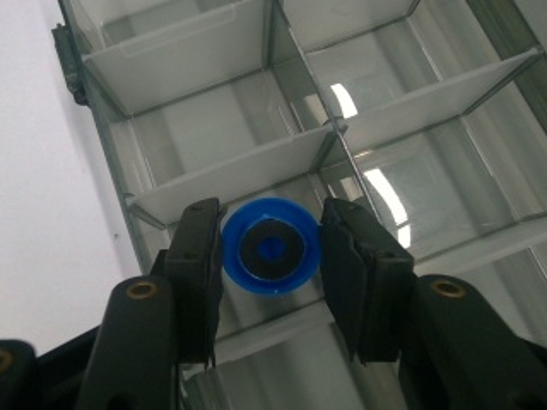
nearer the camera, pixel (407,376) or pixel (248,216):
Pixel (407,376).
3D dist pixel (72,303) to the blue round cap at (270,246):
9.0 centimeters.
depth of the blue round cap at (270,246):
9.1 centimeters.
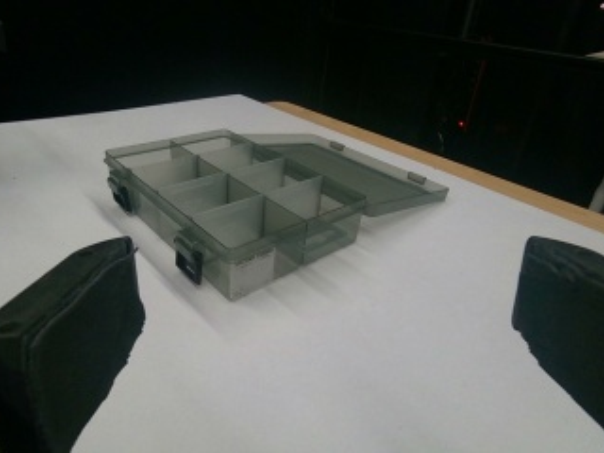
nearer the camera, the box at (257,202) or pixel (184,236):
Pixel (184,236).
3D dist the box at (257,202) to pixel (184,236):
6.4 centimeters.
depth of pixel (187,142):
40.7 centimeters.
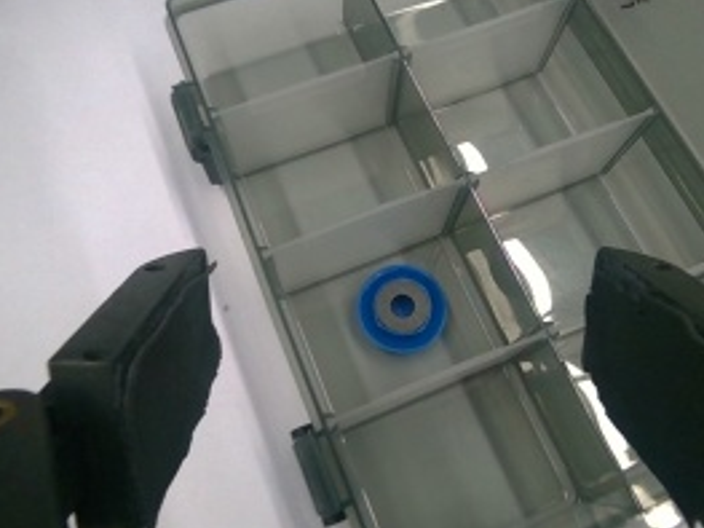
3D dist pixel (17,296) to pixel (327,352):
10.9 centimeters.
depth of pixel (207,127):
17.5 centimeters.
